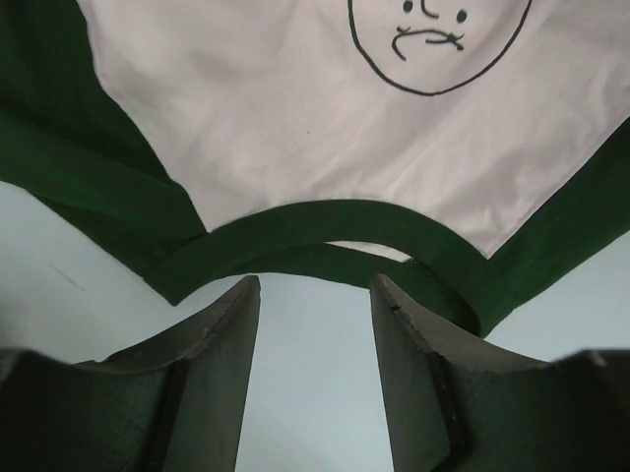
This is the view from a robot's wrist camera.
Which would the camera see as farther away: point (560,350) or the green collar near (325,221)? Point (560,350), it's more distant.
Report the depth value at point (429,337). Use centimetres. Around 8.7 cm.
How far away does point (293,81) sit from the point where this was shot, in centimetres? The camera is 20.5 cm from point (293,81).
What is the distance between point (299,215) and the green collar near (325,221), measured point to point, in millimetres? approx 15 mm
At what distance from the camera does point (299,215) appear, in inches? Approximately 8.9 in.
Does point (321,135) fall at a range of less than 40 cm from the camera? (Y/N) Y.
